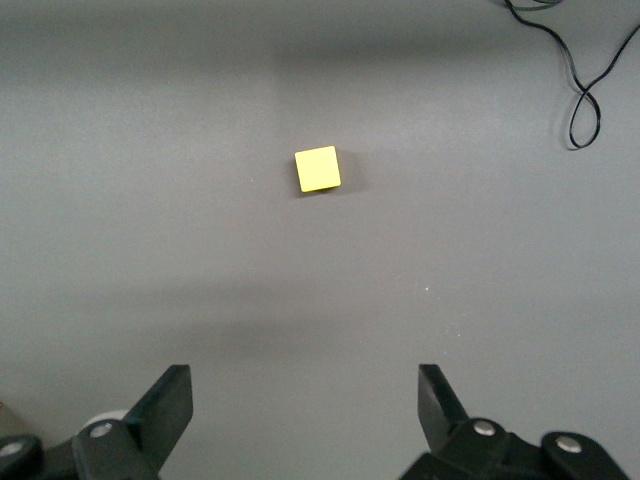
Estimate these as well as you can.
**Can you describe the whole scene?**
A small yellow block sits on a plain grey surface. Two black gripper fingers reach in from the bottom corners, and a thin black cable loops across the top right.

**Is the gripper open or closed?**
Open

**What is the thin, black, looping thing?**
It looks like a cable or cord.

**The block @ <317, 168> — depth? No need to be exact.**
~48 centimeters.

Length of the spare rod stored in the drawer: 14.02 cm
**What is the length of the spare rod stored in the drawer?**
14.02 cm

